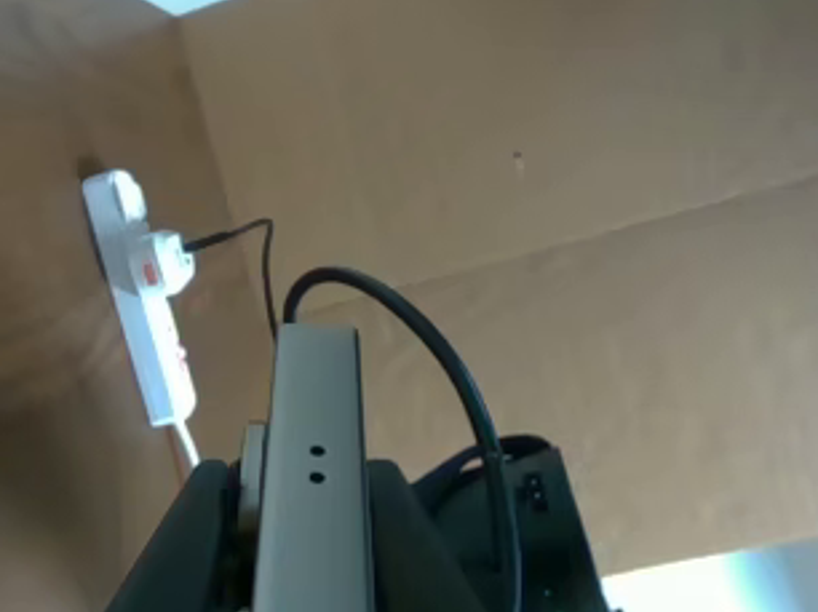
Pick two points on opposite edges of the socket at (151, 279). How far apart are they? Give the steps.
Physical size ≈ 20.5 cm
Edges: (118, 171), (192, 411)
Size in the image = √((192 - 118)² + (411 - 171)²) = 251 px
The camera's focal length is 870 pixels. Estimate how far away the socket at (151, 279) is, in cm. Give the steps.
Distance = focal length · physical size / size in the image = 870 · 20.5 / 251 = 71.1 cm
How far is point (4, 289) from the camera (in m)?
0.533
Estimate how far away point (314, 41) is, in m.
1.082
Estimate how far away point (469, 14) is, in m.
1.040
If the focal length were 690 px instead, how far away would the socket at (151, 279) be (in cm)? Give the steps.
Distance = focal length · physical size / size in the image = 690 · 20.5 / 251 = 56.4 cm
